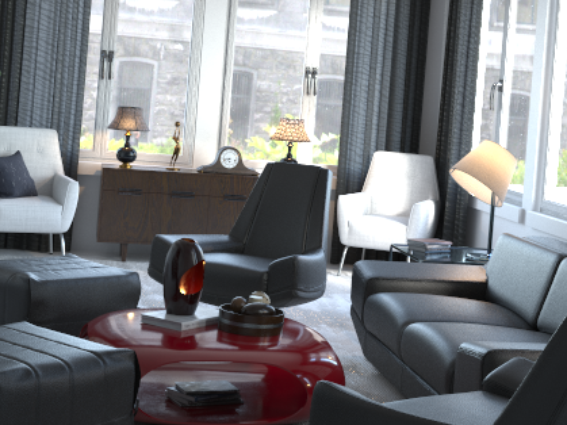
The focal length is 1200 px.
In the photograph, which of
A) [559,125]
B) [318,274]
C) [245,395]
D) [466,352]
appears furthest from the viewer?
[559,125]

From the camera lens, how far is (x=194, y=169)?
8.16m

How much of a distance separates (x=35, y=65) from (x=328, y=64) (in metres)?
2.02

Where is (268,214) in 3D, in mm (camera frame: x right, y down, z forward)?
(-75, 8, 6227)

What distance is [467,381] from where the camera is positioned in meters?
3.94

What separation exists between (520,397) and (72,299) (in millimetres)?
2589

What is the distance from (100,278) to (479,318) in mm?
1581

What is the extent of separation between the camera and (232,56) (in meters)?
8.32

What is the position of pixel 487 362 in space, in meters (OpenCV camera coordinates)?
(0.64, 0.47, 3.81)

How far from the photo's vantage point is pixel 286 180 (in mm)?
6256

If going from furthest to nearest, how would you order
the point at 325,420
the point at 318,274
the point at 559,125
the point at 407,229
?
1. the point at 407,229
2. the point at 559,125
3. the point at 318,274
4. the point at 325,420

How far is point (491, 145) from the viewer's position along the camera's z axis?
601cm

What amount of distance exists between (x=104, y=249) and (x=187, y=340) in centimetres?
416

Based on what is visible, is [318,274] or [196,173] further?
[196,173]

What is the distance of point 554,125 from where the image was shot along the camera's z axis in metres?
6.78

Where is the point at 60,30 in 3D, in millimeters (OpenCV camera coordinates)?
(-1479, -1208, 7954)

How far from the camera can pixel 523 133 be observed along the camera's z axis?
23.8 feet

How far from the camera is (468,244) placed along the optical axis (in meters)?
7.99

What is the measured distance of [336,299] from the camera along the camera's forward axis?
704 cm

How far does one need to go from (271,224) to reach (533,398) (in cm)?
349

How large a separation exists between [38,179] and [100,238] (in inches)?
22.7

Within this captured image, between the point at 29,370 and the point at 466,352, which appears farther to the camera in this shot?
the point at 466,352
